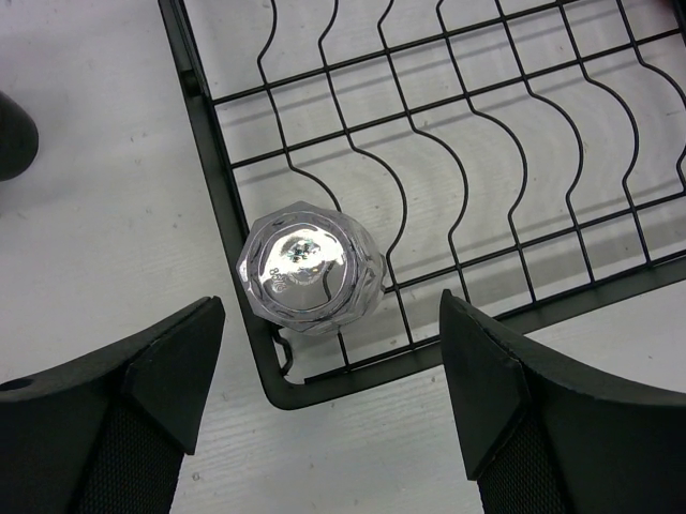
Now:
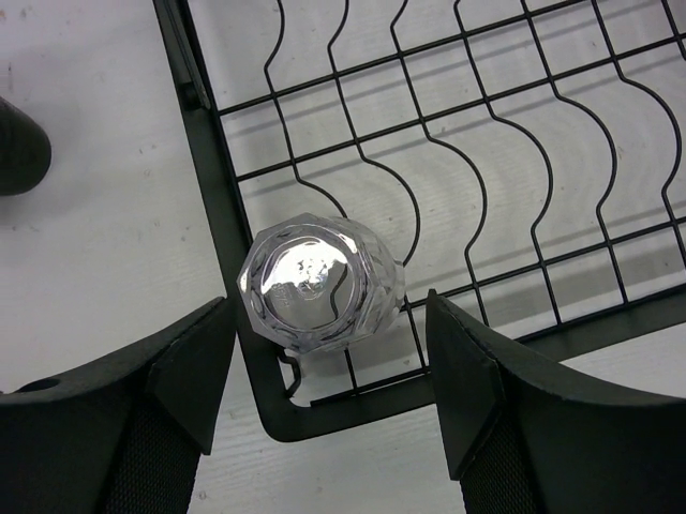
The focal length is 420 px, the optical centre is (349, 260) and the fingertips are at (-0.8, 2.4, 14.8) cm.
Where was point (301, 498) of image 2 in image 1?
[294, 474]
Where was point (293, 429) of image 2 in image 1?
[291, 399]
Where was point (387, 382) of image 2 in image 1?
[376, 359]
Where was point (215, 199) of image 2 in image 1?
[215, 185]
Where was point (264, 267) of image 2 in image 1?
[261, 253]
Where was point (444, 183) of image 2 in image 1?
[427, 174]
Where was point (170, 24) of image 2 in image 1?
[173, 12]
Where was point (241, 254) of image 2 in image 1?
[238, 240]
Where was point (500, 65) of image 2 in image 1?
[477, 65]
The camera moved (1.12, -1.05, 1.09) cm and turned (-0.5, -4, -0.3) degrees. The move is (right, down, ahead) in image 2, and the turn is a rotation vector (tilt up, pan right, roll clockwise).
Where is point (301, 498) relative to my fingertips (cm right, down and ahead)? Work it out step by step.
In image 1: (294, 474)
Lens distortion: small
With the camera's turn undone = (294, 474) rotated by (0.5, 4, 0.3) degrees = (323, 468)
Shift in y = 468 - 498 = -30 px
Pixels from centre = 468 - 260 = 208 px
Depth = (focal length * move down - pixels from centre * move ahead) / shift = (420 * (-1.05) - 208 * 1.09) / (-30) = (-441 - 226.72) / (-30) = -667.72 / (-30) = 22.3 cm
Right of the camera ~ -2.6 cm
Down from the camera ~ 12.8 cm
Offset = (right, down, depth) - fingertips = (-2.6, 12.8, 22.3) - (-0.8, 2.4, 14.8) = (-1.8, 10.4, 7.5) cm
Would the fingertips close on that exact spot? no
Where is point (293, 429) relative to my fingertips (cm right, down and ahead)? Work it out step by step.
In image 1: (291, 399)
Lens distortion: small
With the camera's turn undone = (291, 399) rotated by (0.5, 4, 0.3) degrees = (320, 394)
Shift in y = 394 - 429 = -35 px
Pixels from centre = 394 - 260 = 134 px
Depth = (focal length * move down - pixels from centre * move ahead) / shift = (420 * (-1.05) - 134 * 1.09) / (-35) = (-441 - 146.06) / (-35) = -587.06 / (-35) = 16.8 cm
Right of the camera = (x - centre x) * depth / focal length = (293 - 349) * 16.8 / 420 = -2.2 cm
Down from the camera = (y - centre y) * depth / focal length = (429 - 260) * 16.8 / 420 = 6.8 cm
Offset = (right, down, depth) - fingertips = (-2.2, 6.8, 16.8) - (-0.8, 2.4, 14.8) = (-1.4, 4.4, 2.0) cm
Would the fingertips close on that exact spot? no
